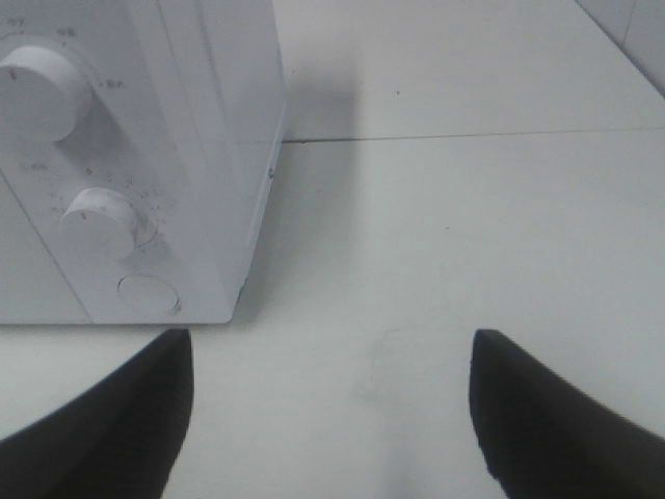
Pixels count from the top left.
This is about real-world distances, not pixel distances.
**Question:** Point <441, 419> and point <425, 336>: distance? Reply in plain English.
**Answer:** 5.7 centimetres or so.

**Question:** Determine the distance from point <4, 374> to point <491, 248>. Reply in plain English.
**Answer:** It's about 34.1 centimetres.

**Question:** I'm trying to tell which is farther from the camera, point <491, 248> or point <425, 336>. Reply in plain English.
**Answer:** Point <491, 248>, I'd say.

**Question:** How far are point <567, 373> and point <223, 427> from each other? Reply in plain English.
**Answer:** They're about 20.0 centimetres apart.

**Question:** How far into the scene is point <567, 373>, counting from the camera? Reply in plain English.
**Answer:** It's about 30.5 centimetres away.

